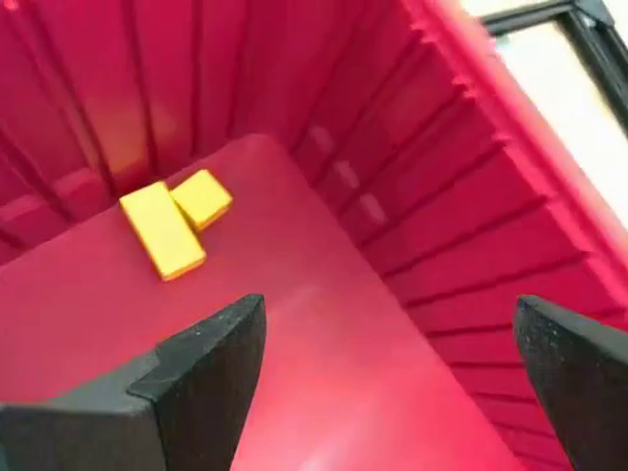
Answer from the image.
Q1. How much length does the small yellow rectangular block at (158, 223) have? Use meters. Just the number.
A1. 0.06

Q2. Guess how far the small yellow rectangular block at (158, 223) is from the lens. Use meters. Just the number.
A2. 0.28

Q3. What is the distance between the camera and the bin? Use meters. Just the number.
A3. 0.27

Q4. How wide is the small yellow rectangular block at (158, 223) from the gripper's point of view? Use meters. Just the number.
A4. 0.03

